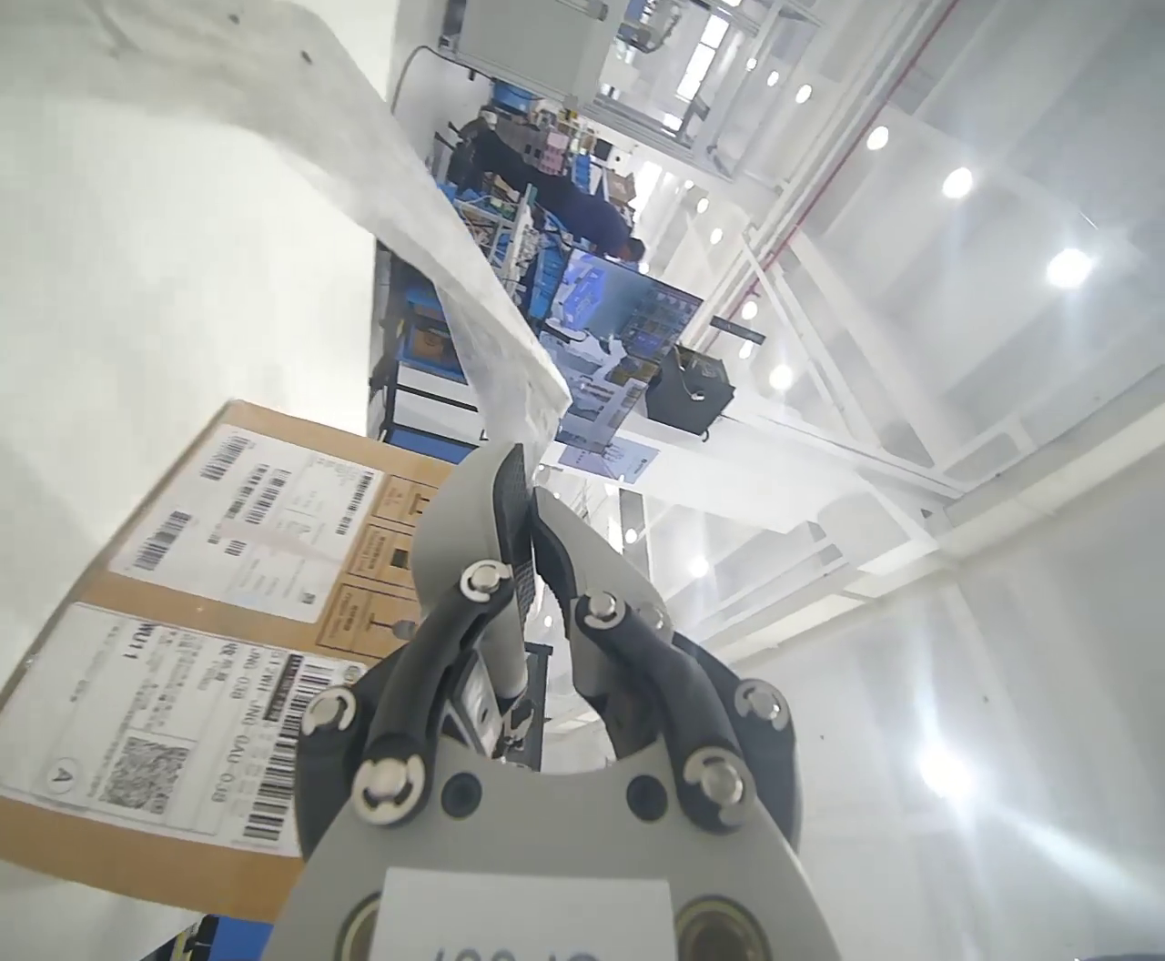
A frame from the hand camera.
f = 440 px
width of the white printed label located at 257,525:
10 cm
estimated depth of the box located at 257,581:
20 cm
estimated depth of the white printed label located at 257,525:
22 cm
